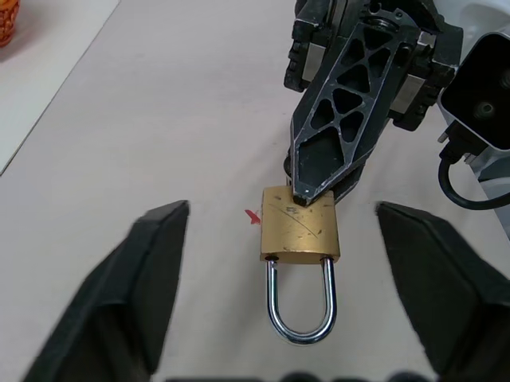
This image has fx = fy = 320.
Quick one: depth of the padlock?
about 0.098 m
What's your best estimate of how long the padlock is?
about 0.041 m
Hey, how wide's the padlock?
about 0.021 m
